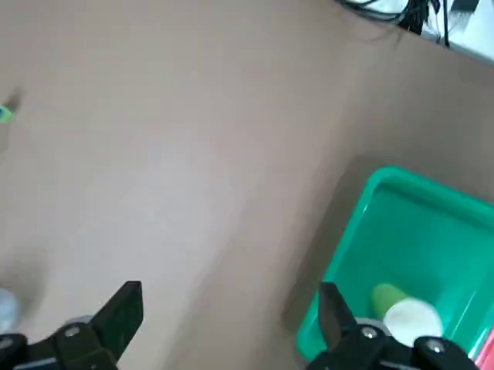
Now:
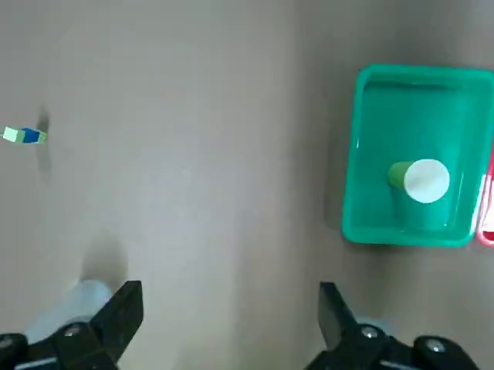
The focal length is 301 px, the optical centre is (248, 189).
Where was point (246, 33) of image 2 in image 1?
[265, 84]
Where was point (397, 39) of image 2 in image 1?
[429, 148]
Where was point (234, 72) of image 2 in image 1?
[237, 120]
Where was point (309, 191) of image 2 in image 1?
[275, 279]
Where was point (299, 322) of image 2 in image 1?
out of view
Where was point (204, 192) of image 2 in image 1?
[159, 238]
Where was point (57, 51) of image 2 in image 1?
[57, 32]
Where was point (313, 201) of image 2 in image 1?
[276, 292]
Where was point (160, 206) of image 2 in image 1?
[105, 235]
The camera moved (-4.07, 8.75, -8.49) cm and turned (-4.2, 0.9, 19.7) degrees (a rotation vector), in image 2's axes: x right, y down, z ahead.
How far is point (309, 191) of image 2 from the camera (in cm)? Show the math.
Match in image 1: (275, 279)
Lens distortion: small
With the camera's turn undone = (275, 279) rotated by (4.2, -0.9, -19.7) degrees = (294, 243)
Shift in y = 243 − 191 = 52 px
Pixels from centre = 243 − 189 = 54 px
Depth = (focal length × move down − pixels from centre × move ahead) / shift = (301 × 8.75 − 54 × (-8.49)) / 52 = (2633.75 − (-458.46)) / 52 = 3092.21 / 52 = 59.5 cm
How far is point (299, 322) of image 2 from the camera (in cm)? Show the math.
Match in image 1: out of view, so can't triangulate
Depth ≈ 63.5 cm
